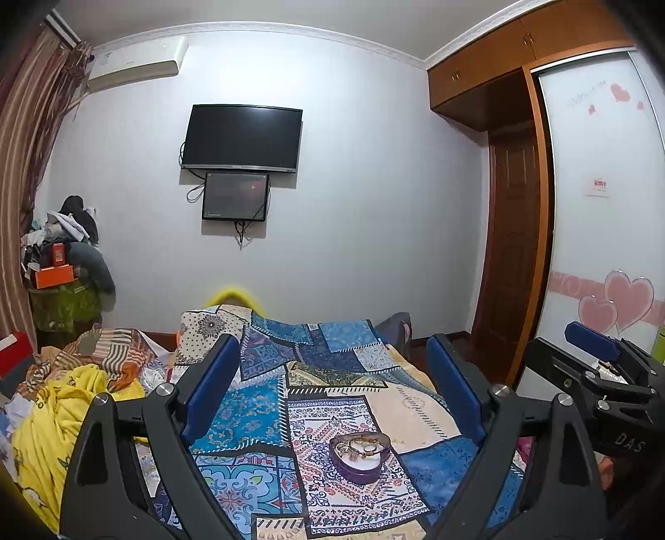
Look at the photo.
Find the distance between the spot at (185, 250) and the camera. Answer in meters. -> 1.42 m
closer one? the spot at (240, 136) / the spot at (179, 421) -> the spot at (179, 421)
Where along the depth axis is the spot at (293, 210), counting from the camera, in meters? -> 1.59 m
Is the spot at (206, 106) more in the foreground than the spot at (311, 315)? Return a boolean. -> true
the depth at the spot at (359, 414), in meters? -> 0.46 m
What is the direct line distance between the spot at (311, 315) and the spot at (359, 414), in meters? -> 1.31 m
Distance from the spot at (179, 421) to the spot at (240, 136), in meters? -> 1.62 m
